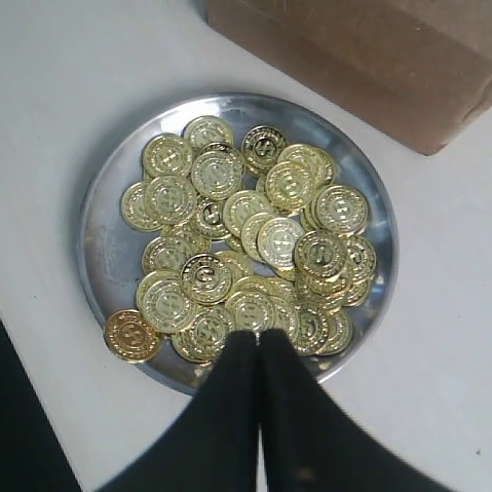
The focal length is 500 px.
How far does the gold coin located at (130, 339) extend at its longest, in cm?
About 3.4 cm
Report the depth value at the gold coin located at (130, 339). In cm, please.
About 29.7 cm
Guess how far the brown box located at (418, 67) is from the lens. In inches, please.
About 11.6 in
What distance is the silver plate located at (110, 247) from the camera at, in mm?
About 321 mm
